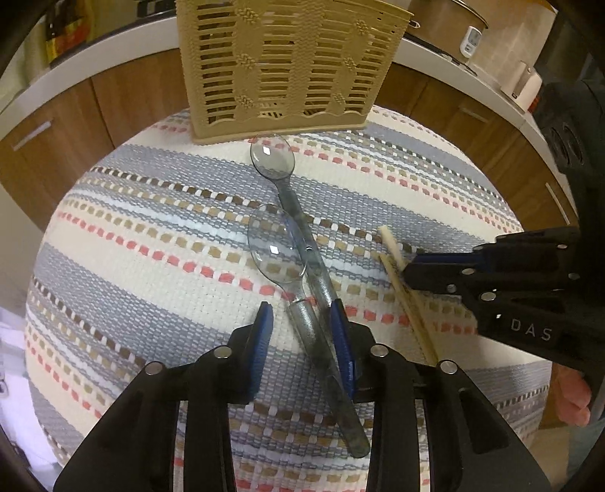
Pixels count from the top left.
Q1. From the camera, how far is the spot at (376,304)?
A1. Around 14.1 centimetres.

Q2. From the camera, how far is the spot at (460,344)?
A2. Around 13.5 centimetres.

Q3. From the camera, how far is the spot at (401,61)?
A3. Around 26.7 centimetres.

